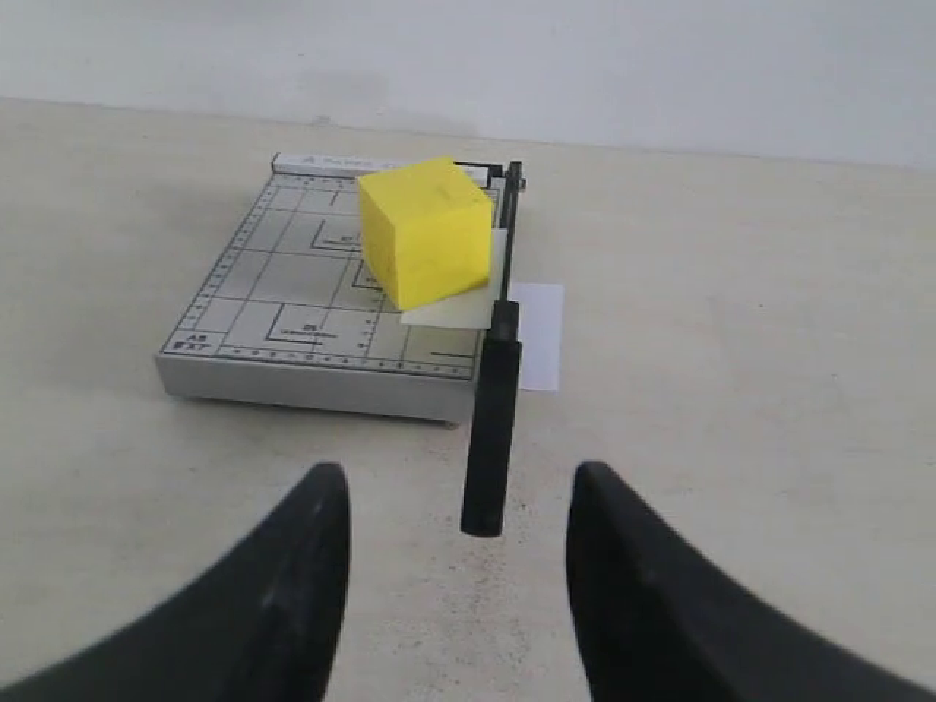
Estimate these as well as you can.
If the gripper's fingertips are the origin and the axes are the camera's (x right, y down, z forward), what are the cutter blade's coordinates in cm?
(1.3, 1.2, 20.5)
